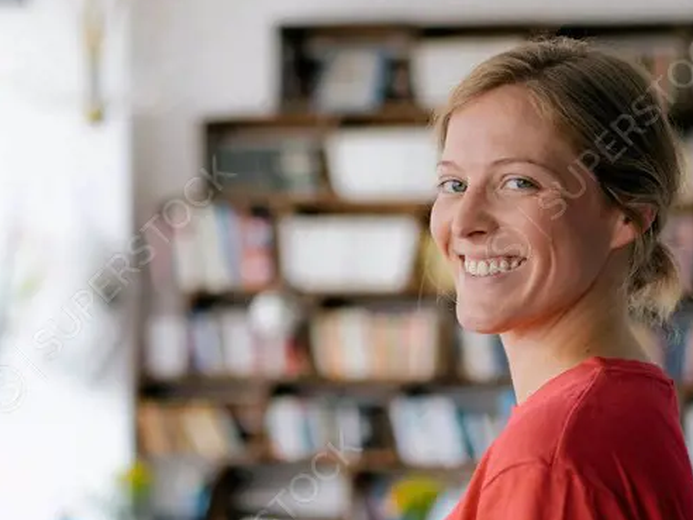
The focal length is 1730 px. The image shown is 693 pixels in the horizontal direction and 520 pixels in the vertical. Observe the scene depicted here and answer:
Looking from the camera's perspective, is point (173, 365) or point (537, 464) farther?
point (173, 365)

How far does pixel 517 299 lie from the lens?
151cm

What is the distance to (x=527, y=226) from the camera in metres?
1.48

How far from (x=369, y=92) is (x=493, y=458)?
15.5 ft

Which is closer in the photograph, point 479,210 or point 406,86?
point 479,210

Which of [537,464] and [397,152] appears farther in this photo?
[397,152]

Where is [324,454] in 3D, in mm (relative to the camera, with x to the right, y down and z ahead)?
(-77, 690, 6128)

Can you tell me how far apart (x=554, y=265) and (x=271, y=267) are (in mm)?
4623

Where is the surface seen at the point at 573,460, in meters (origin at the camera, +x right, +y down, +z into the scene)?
(0.18, 0.16, 1.37)

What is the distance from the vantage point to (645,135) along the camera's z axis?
5.06 ft

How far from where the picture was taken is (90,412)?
20.2 feet

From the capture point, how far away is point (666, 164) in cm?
156

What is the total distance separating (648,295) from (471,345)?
4.34 meters

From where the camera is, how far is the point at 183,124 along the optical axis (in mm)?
6301

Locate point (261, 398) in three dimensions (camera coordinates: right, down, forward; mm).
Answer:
(-303, 491, 6140)

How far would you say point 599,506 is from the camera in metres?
1.35

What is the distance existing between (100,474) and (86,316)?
583 millimetres

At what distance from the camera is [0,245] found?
6040 mm

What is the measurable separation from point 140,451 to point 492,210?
4833 millimetres

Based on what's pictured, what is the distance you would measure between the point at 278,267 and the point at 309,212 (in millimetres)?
240

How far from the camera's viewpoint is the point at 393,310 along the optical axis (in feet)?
20.6
